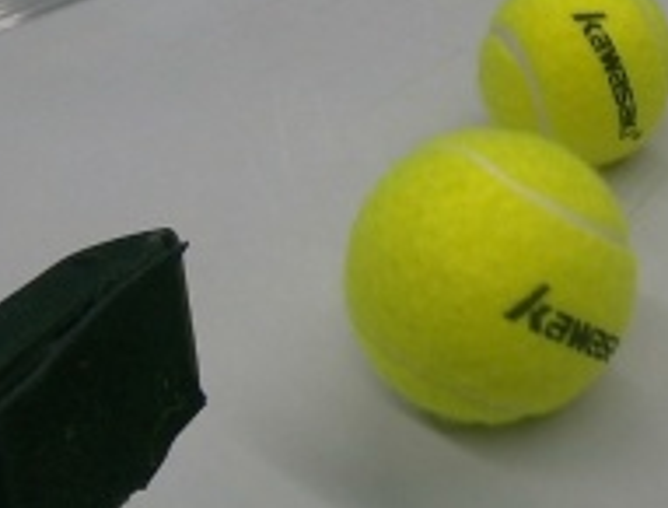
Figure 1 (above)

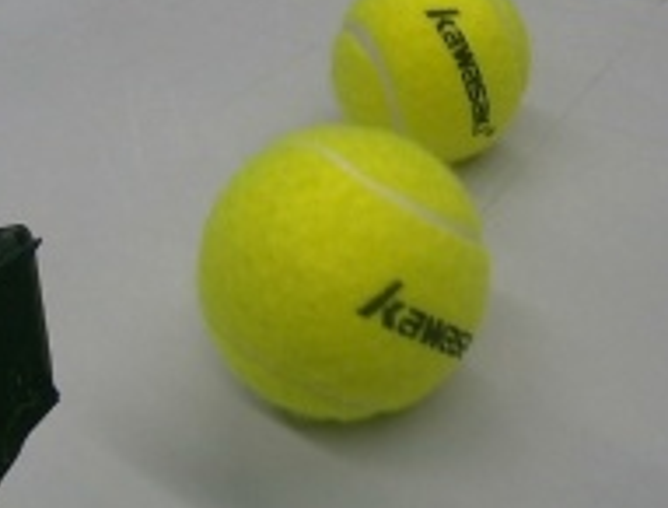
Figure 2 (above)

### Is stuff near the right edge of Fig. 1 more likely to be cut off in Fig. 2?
no

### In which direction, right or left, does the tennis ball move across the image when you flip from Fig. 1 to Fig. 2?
left

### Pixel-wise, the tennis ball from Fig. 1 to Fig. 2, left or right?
left

